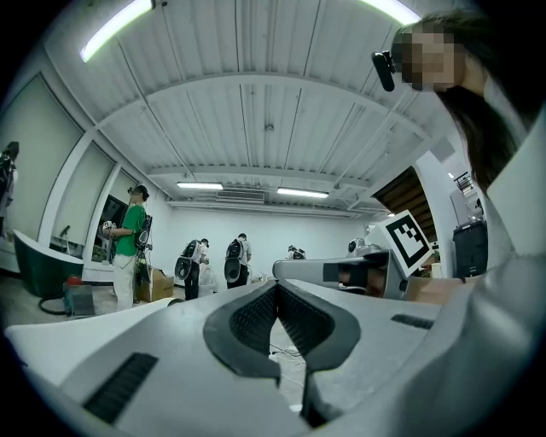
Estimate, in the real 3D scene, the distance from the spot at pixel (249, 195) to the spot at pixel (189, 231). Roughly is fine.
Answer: Approx. 2.3 metres.
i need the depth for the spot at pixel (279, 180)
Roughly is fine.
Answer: Approx. 3.1 metres.
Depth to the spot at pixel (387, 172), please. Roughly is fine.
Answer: Approx. 2.1 metres.
